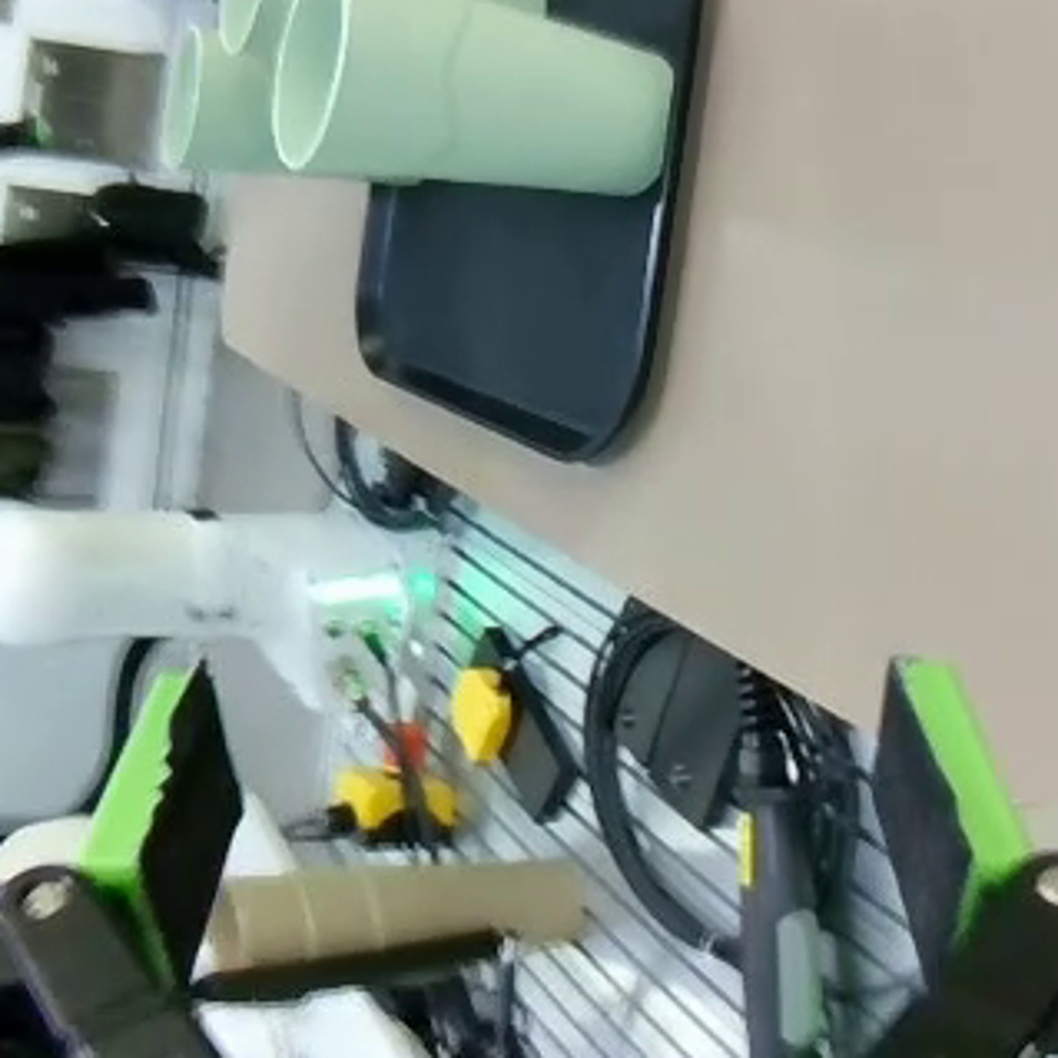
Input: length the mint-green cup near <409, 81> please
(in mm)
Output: Roughly 167 mm
